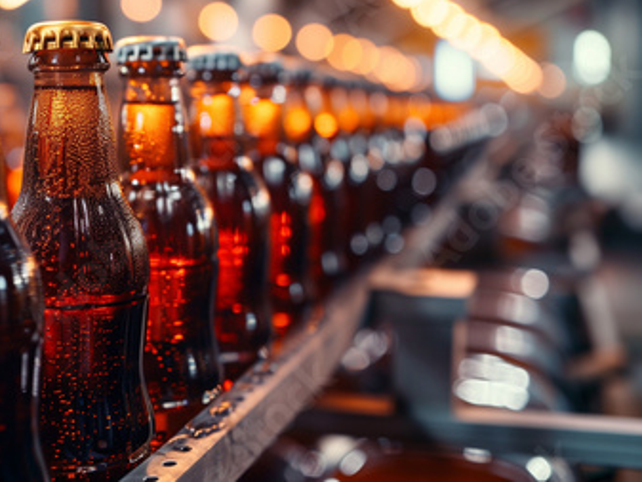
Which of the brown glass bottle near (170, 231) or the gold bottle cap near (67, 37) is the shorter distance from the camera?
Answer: The gold bottle cap is closer.
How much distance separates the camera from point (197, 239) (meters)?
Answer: Around 0.625 meters.
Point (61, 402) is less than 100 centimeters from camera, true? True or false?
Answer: true
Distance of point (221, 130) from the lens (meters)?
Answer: Approximately 0.709 meters.
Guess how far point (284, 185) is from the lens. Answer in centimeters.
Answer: About 83.0 centimeters from the camera.
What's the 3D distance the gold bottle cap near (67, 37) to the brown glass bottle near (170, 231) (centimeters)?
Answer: That's roughly 12.7 centimeters.
